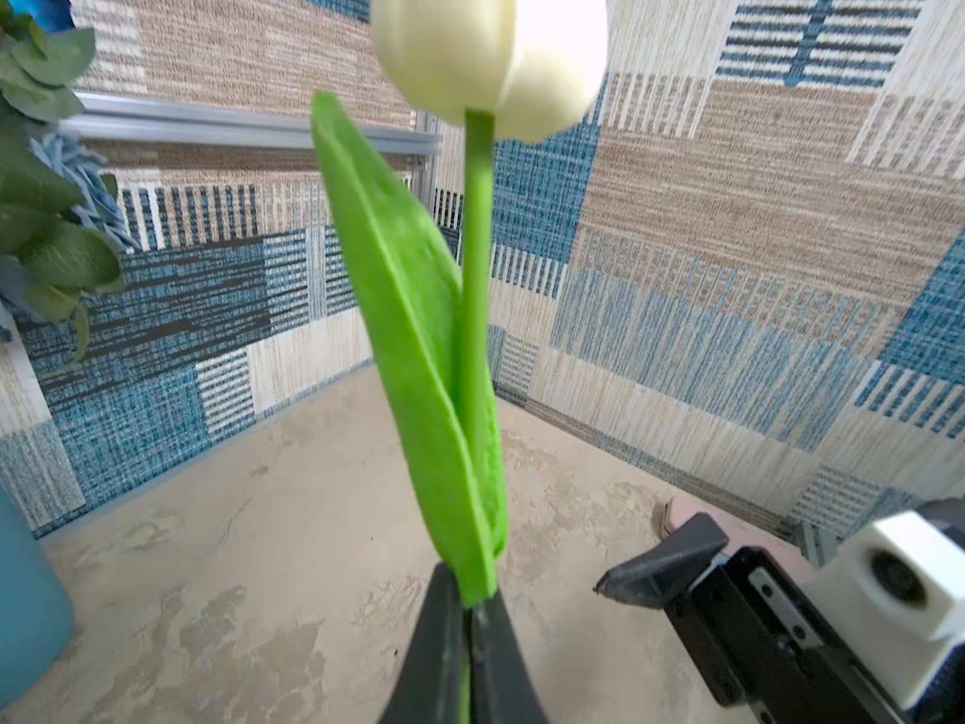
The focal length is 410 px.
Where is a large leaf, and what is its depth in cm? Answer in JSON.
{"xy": [402, 266], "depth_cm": 7.5}
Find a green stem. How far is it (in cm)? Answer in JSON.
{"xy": [470, 246], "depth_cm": 7.4}
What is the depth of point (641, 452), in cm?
70.6
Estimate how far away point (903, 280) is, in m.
0.463
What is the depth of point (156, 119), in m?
0.362
